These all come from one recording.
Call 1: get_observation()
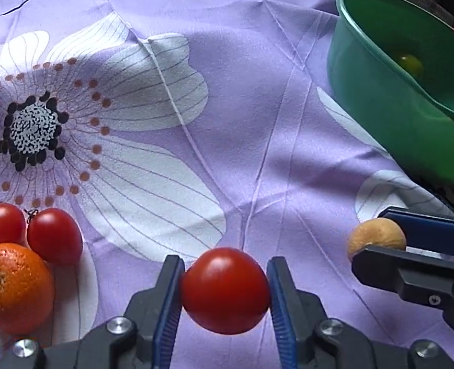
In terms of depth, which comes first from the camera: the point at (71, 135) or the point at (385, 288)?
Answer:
the point at (385, 288)
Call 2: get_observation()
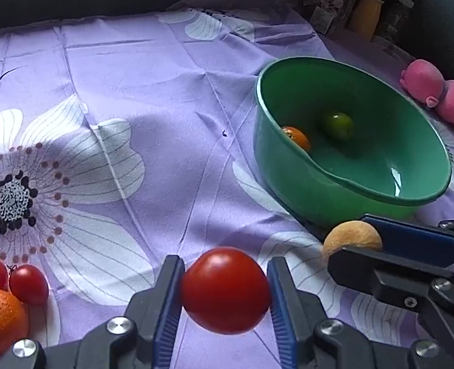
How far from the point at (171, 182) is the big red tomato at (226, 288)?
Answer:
17.0 cm
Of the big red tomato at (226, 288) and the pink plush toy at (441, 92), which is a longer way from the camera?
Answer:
the pink plush toy
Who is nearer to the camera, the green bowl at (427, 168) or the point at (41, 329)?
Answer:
the point at (41, 329)
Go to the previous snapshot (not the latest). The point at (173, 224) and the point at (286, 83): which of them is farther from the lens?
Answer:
the point at (286, 83)
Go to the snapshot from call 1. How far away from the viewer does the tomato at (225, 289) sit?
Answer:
9.9 cm
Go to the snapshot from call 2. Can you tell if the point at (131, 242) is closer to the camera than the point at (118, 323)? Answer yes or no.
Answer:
no
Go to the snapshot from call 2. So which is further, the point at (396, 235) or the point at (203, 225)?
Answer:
the point at (203, 225)
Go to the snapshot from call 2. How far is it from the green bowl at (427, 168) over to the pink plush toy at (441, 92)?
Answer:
35.1 cm
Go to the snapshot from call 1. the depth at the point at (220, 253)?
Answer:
11.0 cm
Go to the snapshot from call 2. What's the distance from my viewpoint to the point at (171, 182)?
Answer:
26.0 cm
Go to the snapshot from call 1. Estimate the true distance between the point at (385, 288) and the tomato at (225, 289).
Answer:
6.6 cm
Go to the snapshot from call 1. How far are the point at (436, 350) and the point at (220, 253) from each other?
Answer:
7.6 cm
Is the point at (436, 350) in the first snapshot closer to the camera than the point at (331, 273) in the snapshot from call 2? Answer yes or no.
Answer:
yes
